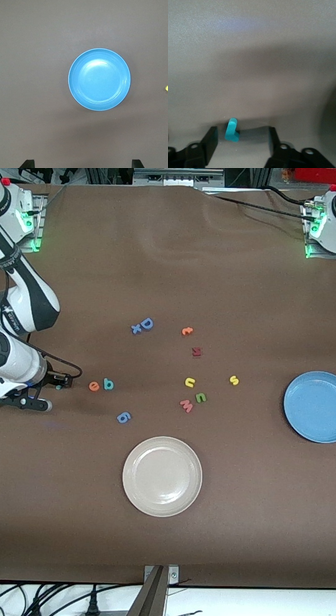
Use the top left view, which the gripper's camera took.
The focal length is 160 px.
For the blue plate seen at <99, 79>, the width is 19.8 cm.
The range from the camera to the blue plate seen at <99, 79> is 54.0 cm.
